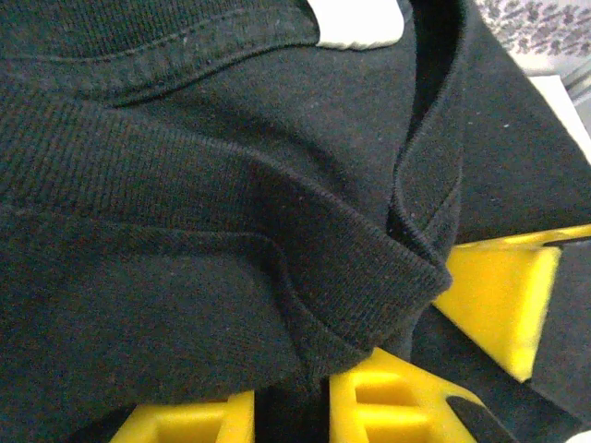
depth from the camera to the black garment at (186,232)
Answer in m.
0.06
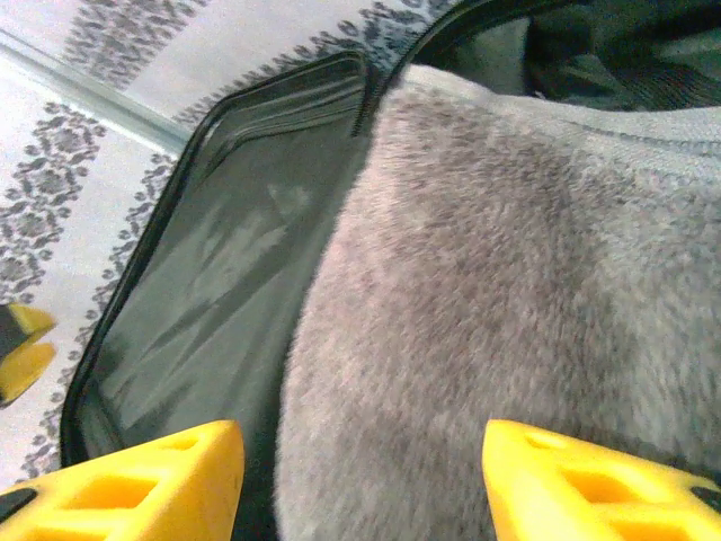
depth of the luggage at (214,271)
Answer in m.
0.35
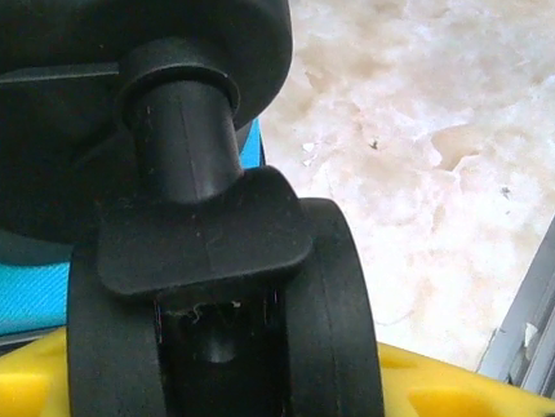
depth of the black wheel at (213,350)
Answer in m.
0.08
